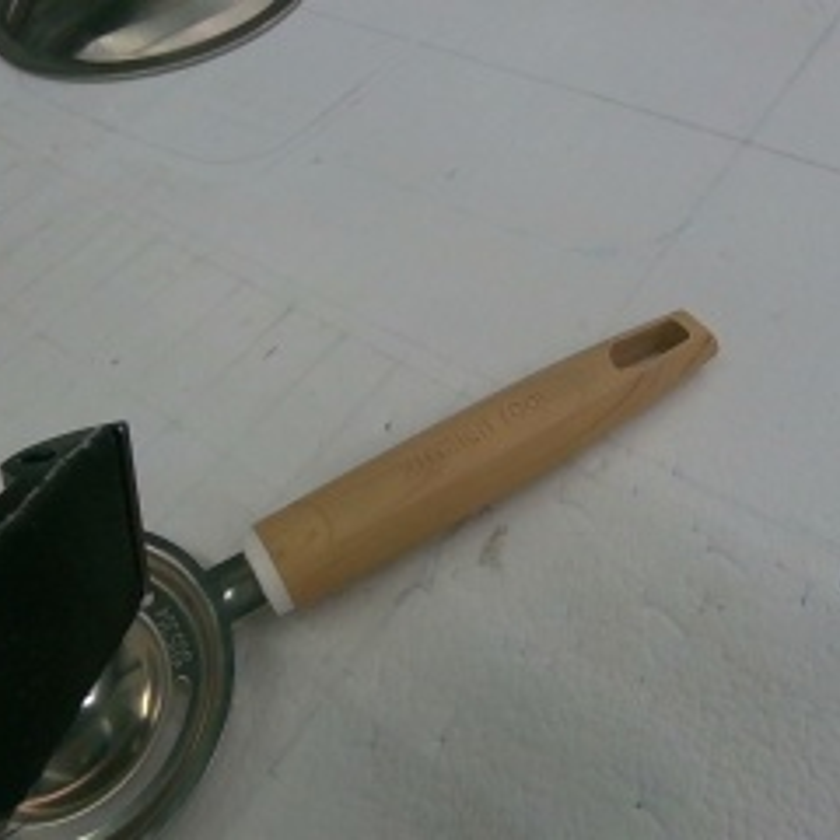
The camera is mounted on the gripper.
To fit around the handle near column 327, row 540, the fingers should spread 0.019 m.
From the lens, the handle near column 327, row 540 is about 0.154 m away.
